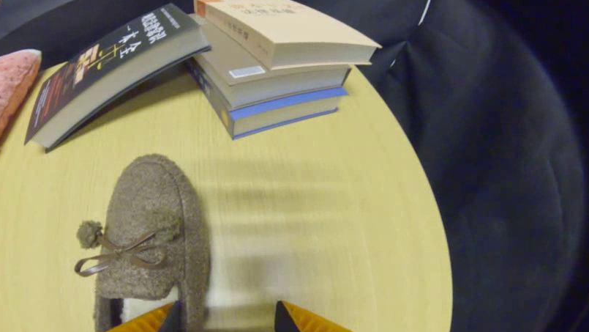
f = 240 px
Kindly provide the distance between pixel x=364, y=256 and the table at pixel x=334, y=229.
0.05 m

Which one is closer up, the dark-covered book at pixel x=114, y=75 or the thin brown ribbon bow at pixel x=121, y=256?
the thin brown ribbon bow

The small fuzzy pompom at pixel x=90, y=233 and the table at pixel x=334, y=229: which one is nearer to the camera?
the small fuzzy pompom

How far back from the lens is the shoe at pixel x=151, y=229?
0.13 m

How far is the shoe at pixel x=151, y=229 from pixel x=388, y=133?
0.33 m

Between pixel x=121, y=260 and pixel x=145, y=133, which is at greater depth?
pixel x=145, y=133

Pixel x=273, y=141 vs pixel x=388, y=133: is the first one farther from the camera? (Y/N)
N

